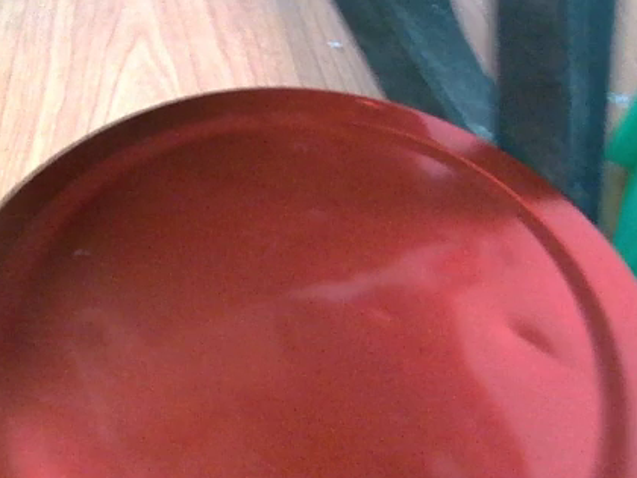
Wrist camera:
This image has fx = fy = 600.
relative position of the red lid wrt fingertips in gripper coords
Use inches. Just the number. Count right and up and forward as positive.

(-0.1, 1.3, -0.9)

